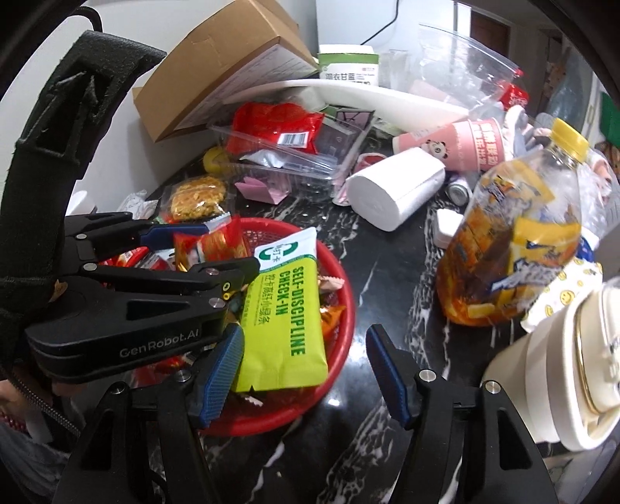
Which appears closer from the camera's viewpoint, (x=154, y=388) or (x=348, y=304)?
(x=154, y=388)

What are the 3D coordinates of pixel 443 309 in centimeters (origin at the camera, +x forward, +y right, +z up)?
(19.4, 13.0, -4.2)

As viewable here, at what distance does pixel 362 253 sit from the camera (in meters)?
0.25

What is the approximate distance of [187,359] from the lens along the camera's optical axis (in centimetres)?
13.9

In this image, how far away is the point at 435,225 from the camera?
25.2 cm

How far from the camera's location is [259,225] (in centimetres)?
20.9

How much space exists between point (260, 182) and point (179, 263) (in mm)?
171

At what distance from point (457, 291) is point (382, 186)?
0.13 metres

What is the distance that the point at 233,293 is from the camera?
0.458ft

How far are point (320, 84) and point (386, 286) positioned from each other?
255 mm

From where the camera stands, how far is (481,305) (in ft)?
0.50

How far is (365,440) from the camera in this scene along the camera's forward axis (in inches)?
5.67

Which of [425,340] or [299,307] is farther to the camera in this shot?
[425,340]

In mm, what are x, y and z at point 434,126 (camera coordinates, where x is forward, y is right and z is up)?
(282, 198, 211)

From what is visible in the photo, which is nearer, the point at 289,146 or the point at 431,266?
the point at 431,266

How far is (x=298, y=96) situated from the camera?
33.2cm

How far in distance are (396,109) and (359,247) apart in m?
0.26

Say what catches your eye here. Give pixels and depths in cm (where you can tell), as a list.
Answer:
- cream lidded cup (562, 368)
- basket (348, 313): 15.0 cm
- tea bottle (512, 248)
